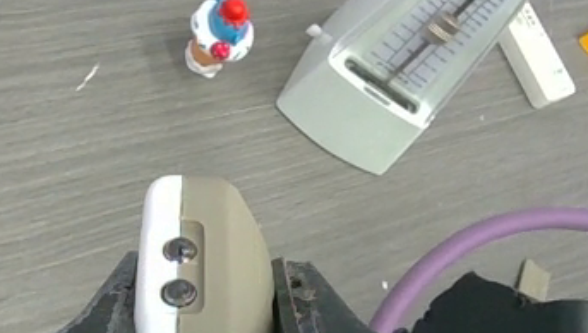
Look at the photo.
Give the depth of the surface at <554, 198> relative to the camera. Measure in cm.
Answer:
60.3 cm
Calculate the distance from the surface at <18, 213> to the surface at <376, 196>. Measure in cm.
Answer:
24.5 cm
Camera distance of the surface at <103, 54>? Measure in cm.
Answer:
48.2 cm
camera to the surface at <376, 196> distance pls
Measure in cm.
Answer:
53.2 cm
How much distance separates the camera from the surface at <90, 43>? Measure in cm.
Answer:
48.0 cm
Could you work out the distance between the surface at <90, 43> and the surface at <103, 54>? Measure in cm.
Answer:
1.1 cm
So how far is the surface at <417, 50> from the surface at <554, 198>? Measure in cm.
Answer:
22.2 cm
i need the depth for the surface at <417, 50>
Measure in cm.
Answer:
45.2 cm
